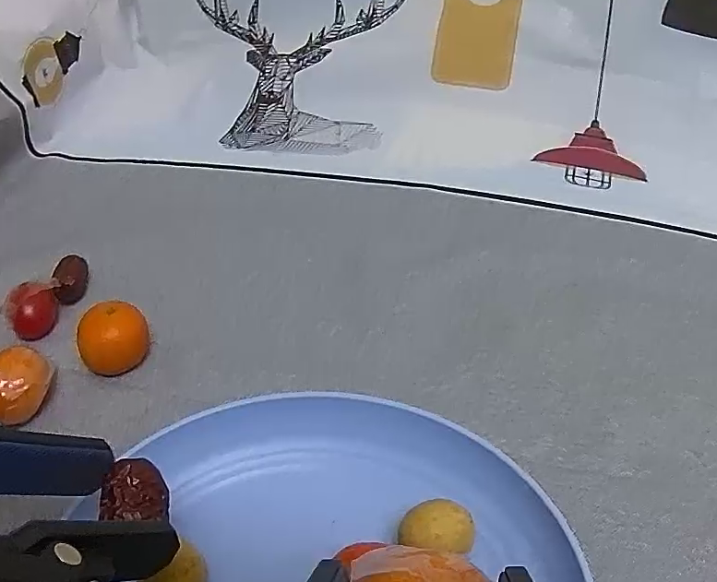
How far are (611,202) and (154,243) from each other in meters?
0.296

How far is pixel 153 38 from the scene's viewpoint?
1.993 feet

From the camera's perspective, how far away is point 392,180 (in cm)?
47.0

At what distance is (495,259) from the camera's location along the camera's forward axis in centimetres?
39.4

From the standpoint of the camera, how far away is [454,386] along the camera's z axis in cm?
31.6

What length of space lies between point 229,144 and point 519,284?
268 mm

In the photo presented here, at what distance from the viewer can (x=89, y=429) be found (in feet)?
1.015

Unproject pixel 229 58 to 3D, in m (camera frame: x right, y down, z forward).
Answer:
(-0.115, -0.209, 0.586)

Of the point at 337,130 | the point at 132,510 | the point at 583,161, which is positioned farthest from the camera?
the point at 337,130

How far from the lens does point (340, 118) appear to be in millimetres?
540

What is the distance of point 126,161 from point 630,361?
397 mm

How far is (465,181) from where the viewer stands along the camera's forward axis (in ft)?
1.522

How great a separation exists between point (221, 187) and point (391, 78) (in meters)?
0.165

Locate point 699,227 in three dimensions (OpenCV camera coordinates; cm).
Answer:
(22.0, -4.9, 41.7)

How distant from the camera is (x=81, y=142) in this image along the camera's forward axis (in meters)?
0.555

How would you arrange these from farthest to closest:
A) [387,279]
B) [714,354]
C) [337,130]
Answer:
[337,130]
[387,279]
[714,354]

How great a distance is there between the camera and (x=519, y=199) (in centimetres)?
44.7

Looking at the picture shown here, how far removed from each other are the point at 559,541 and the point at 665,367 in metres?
0.135

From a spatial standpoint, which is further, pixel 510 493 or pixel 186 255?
pixel 186 255

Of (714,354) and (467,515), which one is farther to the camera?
(714,354)

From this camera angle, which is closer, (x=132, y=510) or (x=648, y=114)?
(x=132, y=510)

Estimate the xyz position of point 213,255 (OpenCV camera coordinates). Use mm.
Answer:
(-87, -23, 412)

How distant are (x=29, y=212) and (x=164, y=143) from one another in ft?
0.406
